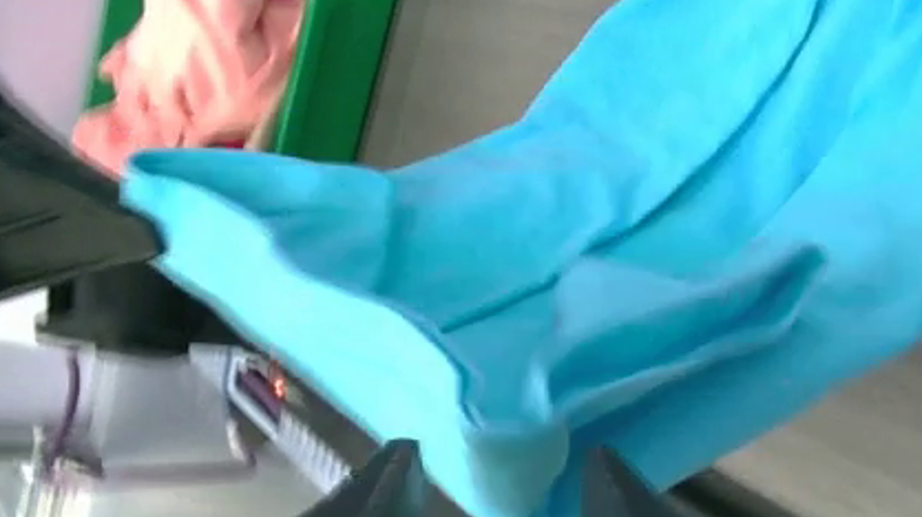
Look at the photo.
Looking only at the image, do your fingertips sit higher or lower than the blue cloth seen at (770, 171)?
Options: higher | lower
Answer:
lower
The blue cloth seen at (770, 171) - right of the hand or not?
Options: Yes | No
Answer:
Yes
